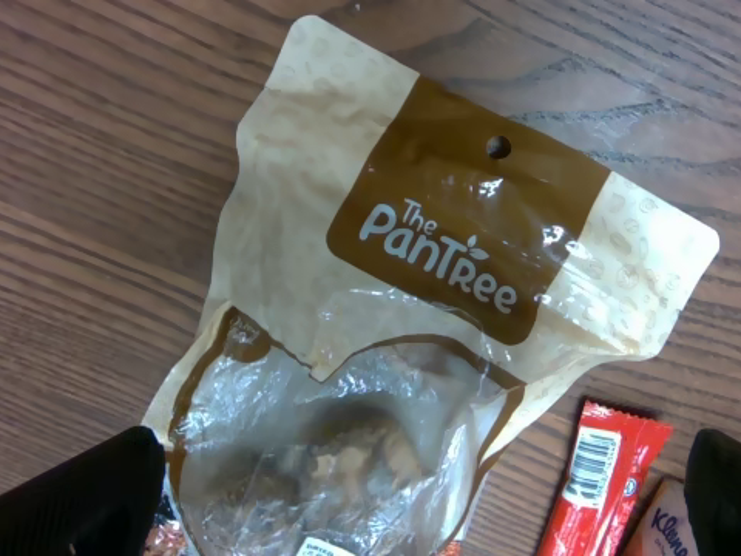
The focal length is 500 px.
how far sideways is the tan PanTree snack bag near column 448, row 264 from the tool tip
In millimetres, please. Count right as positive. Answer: 10
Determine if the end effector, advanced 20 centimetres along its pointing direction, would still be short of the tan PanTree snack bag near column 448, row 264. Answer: No.
